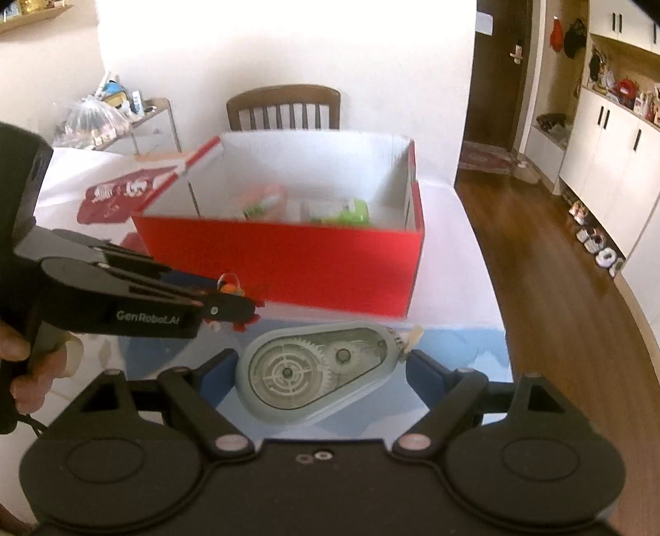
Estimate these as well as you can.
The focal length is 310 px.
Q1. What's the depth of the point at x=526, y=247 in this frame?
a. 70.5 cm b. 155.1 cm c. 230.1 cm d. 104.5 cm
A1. b

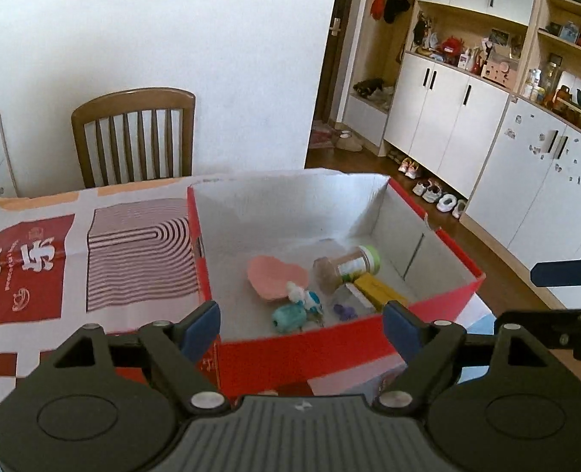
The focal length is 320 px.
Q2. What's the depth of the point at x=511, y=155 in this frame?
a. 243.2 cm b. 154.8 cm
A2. b

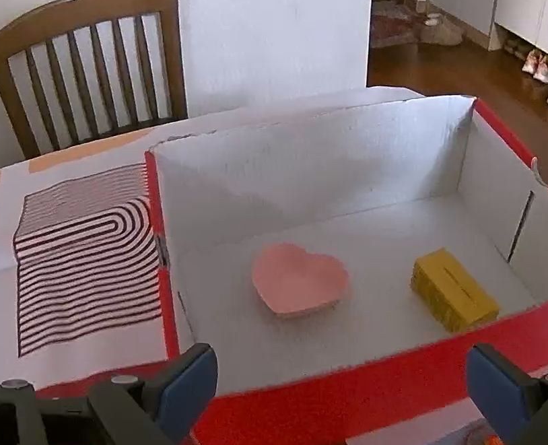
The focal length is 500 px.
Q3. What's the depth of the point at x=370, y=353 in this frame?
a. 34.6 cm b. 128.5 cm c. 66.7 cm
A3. a

